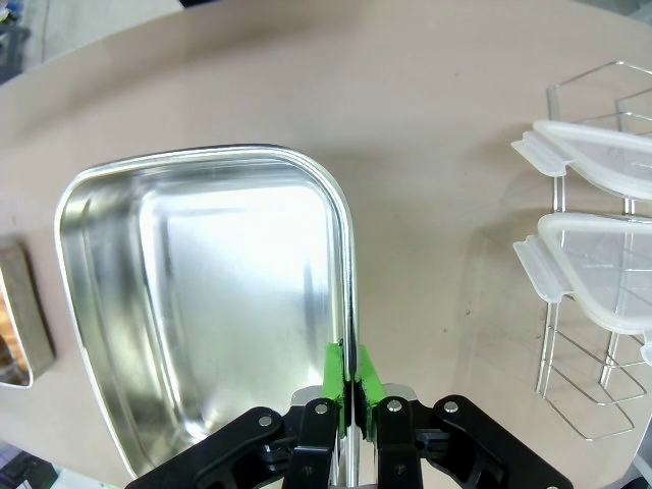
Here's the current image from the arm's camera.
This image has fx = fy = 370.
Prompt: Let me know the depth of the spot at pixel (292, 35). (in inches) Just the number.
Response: 11.1

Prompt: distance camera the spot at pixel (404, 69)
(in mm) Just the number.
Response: 269

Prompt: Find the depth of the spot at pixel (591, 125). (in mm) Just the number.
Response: 238

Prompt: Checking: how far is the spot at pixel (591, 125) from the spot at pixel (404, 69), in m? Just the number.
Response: 0.167

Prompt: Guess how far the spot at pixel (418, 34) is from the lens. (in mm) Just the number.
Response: 260

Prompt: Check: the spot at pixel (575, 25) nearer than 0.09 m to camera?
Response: no

